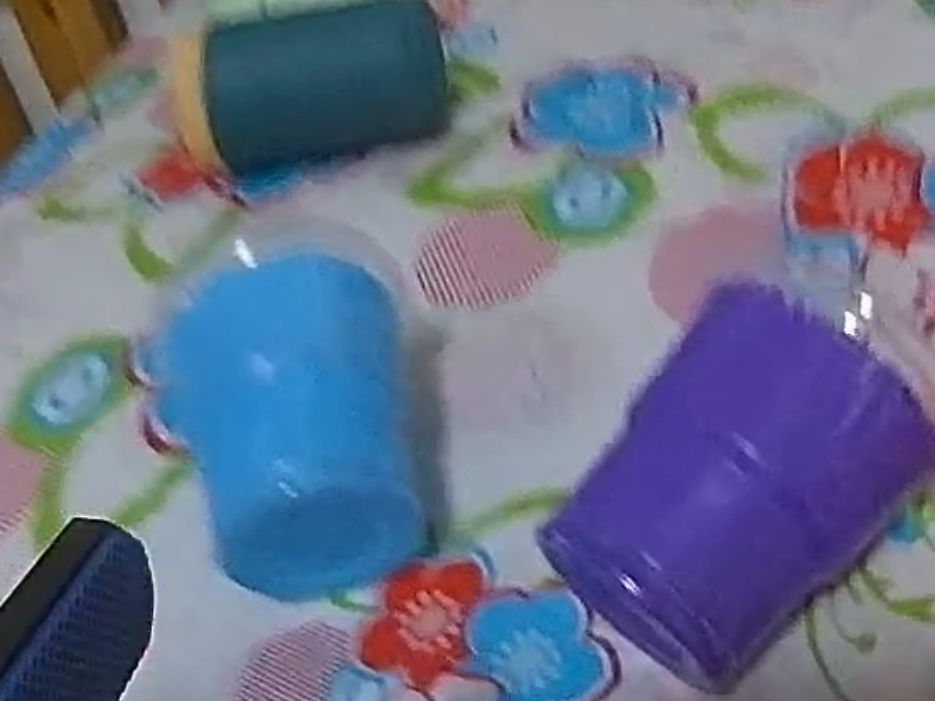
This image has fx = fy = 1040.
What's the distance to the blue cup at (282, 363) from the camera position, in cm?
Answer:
Close to 24.6 centimeters.
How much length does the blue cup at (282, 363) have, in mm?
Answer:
89 millimeters.
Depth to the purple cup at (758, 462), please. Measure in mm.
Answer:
Looks like 201 millimeters.
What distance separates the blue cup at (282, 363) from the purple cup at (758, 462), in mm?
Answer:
Somewhere around 118 millimeters.
